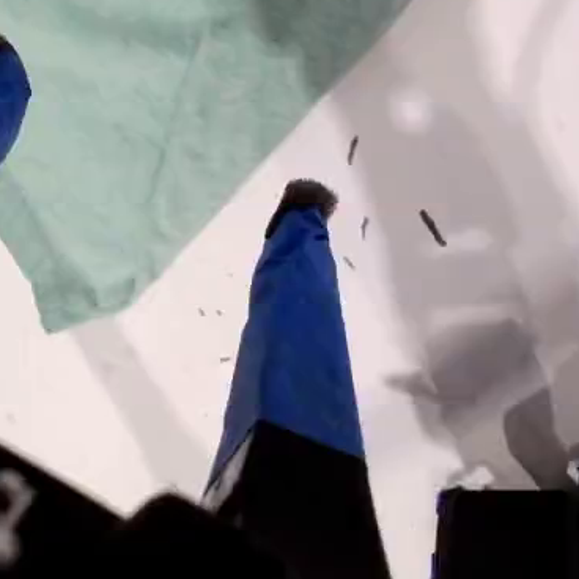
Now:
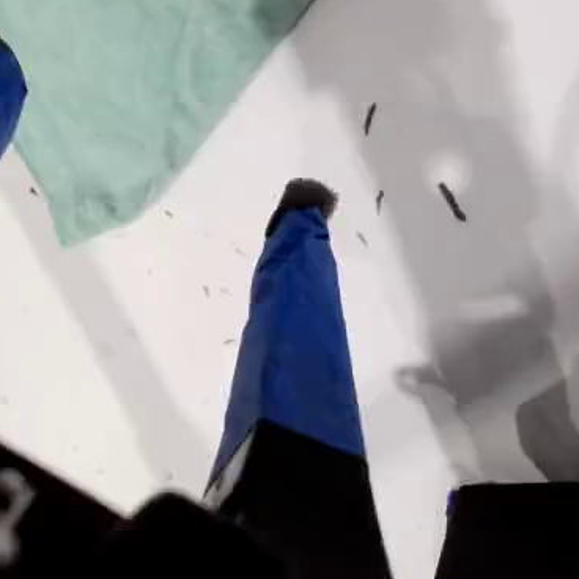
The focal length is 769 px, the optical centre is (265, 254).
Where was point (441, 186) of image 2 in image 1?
[422, 213]
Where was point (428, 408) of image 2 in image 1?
[419, 414]
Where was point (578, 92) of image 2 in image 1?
[549, 122]
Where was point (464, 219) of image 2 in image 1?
[445, 244]
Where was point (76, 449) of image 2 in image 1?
[80, 460]
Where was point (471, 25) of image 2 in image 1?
[447, 61]
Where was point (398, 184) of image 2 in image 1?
[385, 201]
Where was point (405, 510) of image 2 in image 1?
[400, 510]
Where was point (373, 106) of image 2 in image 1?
[355, 139]
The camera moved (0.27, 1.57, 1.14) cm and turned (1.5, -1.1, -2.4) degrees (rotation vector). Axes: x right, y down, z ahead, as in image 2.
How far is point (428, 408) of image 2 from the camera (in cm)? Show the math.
Match in image 1: (419, 414)
Lens distortion: small
Corrected for the turn = (419, 414) rotated by (-1.5, 1.1, 2.4) degrees = (428, 443)
Disparity in y = 443 - 408 = 35 px
Pixels from centre = 443 - 254 = 189 px
Depth = (focal length * move down - pixels from centre * move ahead) / disparity = (769 * 1.57 - 189 * 1.14) / 35 = (1207.33 - 215.46) / 35 = 991.87 / 35 = 28.3 cm
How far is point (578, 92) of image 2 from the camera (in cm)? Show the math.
Match in image 1: (549, 122)
Lens distortion: small
Corrected for the turn = (549, 122) rotated by (-1.5, 1.1, 2.4) degrees = (570, 154)
Disparity in y = 154 - 92 = 62 px
Pixels from centre = 154 - 254 = -100 px
Depth = (focal length * move down - pixels from centre * move ahead) / disparity = (769 * 1.57 - (-100) * 1.14) / 62 = (1207.33 - (-114)) / 62 = 1321.33 / 62 = 21.3 cm
